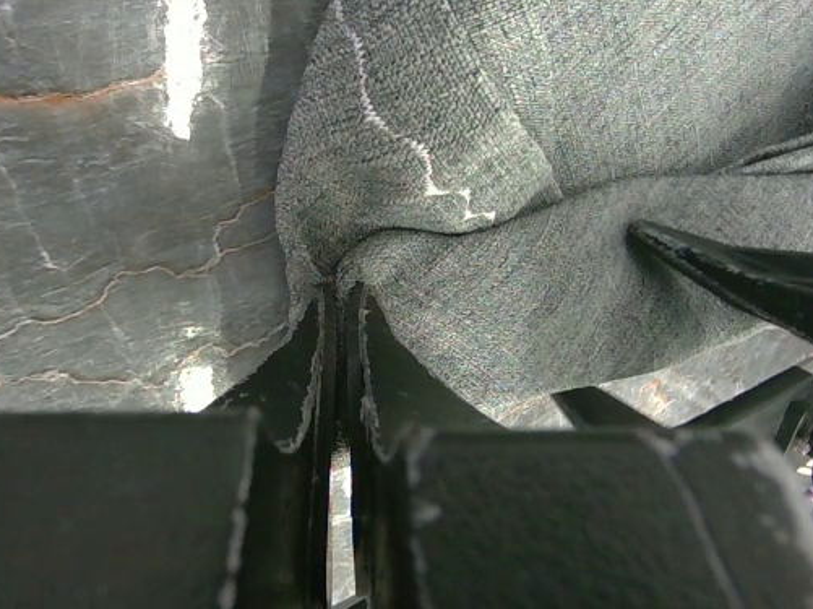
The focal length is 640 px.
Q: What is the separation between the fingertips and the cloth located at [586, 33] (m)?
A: Roughly 0.098 m.
